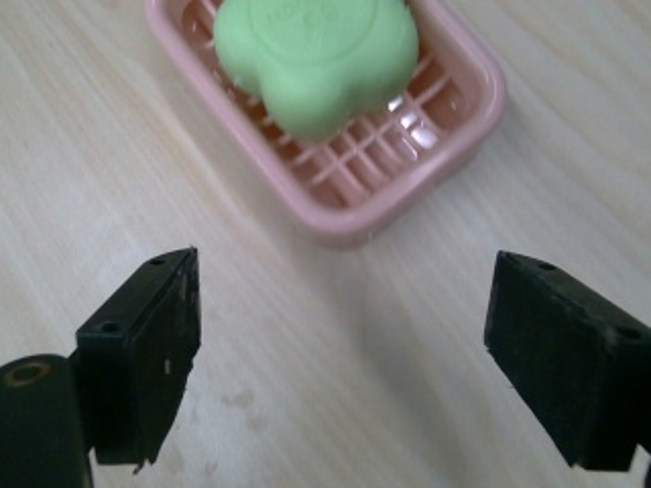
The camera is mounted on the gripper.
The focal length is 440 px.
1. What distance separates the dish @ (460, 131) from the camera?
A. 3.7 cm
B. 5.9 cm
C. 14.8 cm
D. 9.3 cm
C. 14.8 cm
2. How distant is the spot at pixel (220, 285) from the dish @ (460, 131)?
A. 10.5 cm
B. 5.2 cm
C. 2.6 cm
A. 10.5 cm
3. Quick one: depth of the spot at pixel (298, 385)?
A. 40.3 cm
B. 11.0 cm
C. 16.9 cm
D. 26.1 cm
C. 16.9 cm
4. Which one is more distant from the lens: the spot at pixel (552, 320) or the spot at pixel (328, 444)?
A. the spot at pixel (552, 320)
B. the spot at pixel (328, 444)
B. the spot at pixel (328, 444)
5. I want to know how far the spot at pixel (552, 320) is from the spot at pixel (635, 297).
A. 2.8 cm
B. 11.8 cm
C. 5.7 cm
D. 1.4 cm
B. 11.8 cm
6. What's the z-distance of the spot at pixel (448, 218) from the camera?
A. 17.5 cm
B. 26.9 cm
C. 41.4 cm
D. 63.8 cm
A. 17.5 cm
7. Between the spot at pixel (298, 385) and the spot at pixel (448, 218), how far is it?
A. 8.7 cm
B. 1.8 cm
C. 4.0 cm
A. 8.7 cm
